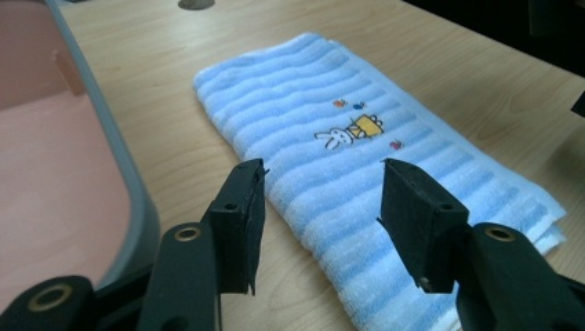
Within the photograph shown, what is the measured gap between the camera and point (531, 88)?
29.6cm

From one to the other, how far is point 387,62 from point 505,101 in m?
0.12

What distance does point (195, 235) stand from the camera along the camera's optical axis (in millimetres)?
69

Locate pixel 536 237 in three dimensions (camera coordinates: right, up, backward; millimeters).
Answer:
(146, -43, -178)

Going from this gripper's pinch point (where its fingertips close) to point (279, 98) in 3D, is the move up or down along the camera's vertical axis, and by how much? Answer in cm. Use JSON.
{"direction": "up", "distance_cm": 6.3}

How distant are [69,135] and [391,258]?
0.824 feet

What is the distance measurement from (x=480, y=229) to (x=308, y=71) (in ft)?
0.79

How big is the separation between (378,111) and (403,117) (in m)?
0.02

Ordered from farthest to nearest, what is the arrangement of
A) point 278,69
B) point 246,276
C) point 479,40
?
point 479,40, point 278,69, point 246,276

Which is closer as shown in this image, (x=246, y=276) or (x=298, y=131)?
(x=246, y=276)

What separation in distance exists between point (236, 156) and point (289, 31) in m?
0.21

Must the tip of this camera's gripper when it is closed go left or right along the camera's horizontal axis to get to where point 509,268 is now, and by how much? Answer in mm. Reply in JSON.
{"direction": "right", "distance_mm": 31}

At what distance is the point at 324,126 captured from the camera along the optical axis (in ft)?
0.76

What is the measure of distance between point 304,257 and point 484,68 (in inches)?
11.49

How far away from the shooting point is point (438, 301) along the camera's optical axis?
0.15 m

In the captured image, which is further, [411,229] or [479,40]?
[479,40]

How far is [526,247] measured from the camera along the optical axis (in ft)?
0.20

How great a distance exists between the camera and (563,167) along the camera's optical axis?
0.23 metres

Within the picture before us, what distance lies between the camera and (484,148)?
0.24m

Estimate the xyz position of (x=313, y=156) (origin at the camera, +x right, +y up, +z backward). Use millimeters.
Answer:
(15, 6, -207)

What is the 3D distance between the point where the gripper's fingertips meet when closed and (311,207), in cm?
7.0

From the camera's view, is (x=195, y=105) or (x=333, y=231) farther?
(x=195, y=105)

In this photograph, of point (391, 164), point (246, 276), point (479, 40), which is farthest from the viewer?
point (479, 40)

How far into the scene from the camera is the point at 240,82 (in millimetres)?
261

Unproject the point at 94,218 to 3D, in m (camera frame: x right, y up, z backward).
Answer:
(-0.126, -0.034, -0.189)

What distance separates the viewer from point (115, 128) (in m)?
0.12

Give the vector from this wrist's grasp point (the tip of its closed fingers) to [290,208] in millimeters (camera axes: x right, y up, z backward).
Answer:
(-11, -19, -70)
